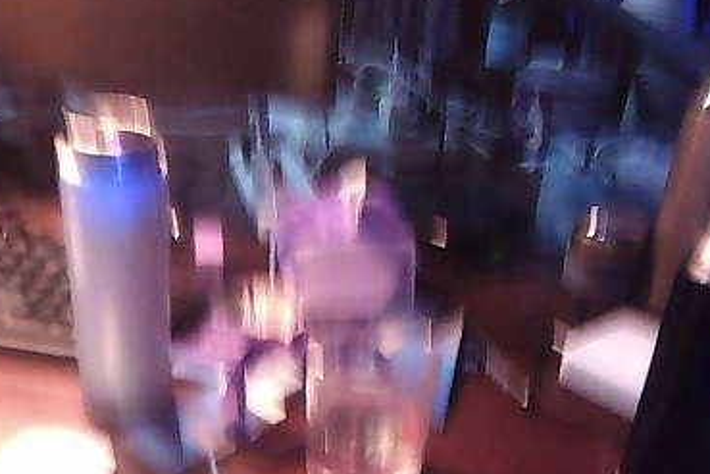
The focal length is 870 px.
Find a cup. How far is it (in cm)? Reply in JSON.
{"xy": [370, 374], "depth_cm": 51.1}
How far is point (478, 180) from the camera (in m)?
1.011
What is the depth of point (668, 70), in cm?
93.6
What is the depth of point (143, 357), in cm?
58.0
